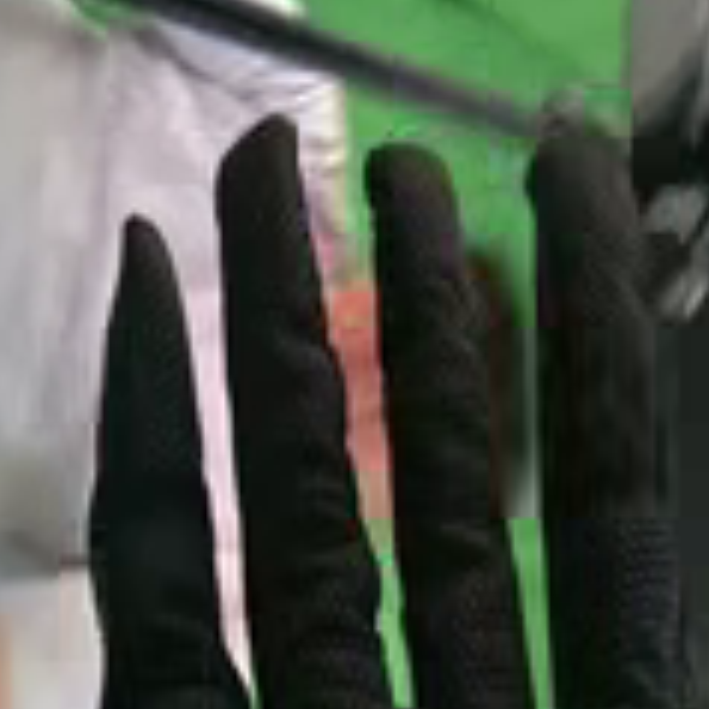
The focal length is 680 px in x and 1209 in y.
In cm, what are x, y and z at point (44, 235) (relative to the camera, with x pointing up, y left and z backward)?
(6.2, 28.9, -65.5)

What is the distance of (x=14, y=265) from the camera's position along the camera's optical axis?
2.112 feet

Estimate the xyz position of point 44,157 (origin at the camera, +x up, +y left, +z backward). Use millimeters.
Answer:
(102, 287, -651)

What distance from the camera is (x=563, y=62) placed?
4.468 ft

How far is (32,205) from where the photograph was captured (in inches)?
25.53

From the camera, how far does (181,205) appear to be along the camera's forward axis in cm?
68.4

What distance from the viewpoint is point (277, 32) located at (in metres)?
0.457

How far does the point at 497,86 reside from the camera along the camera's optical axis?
4.366 feet

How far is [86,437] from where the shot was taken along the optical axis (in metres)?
0.670

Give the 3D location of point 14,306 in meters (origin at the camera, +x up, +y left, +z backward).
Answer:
(0.024, 0.312, -0.644)

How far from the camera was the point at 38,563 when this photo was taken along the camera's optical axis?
0.664 m

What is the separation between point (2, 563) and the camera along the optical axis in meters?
0.655
